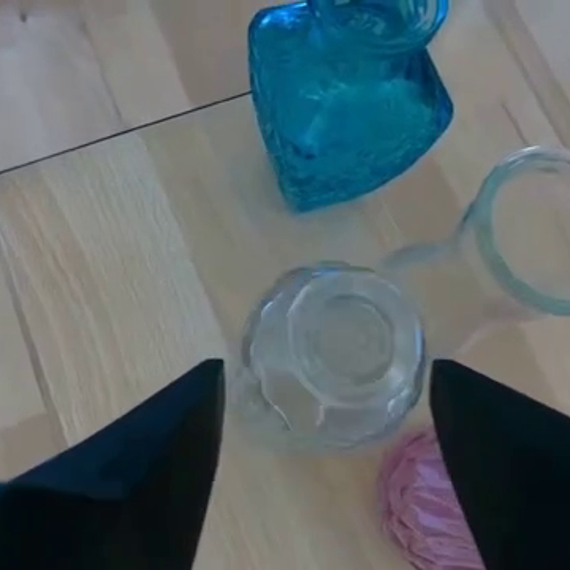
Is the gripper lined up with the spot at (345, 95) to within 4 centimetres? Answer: no
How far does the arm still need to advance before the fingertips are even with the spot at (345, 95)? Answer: 10.3 centimetres
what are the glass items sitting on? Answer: a light wooden surface
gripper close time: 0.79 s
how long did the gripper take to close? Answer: The gripper took 0.79 s to close.
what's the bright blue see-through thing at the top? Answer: a blue glass vase or bottle
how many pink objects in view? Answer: one
